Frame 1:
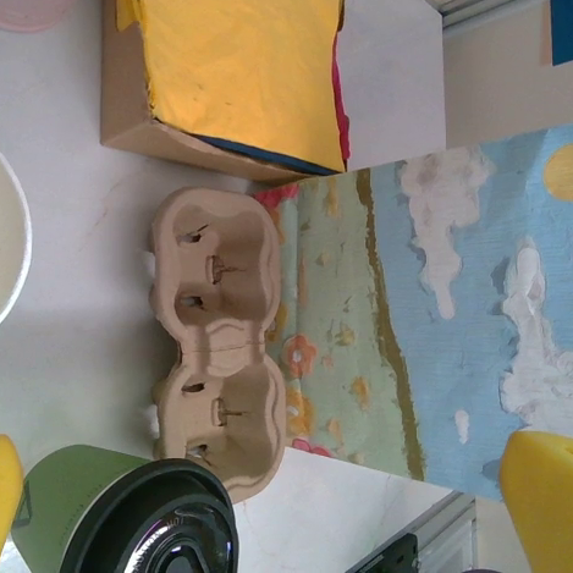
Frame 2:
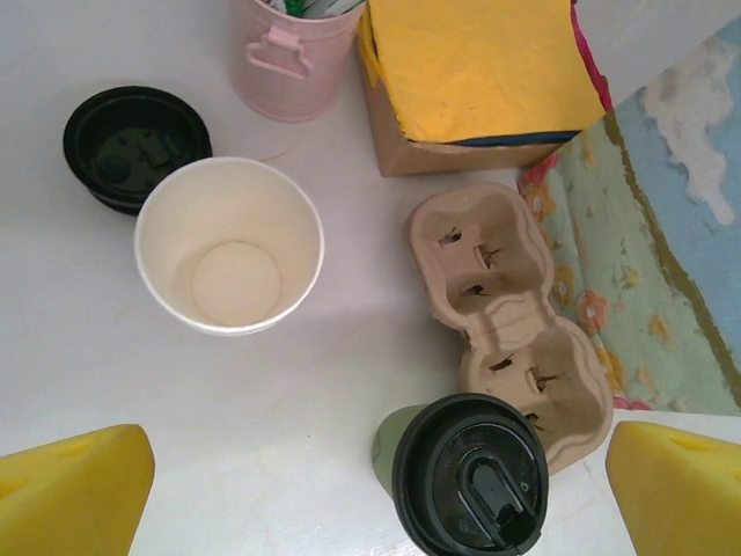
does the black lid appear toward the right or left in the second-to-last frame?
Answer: Left.
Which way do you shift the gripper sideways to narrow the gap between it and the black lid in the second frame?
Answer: Left.
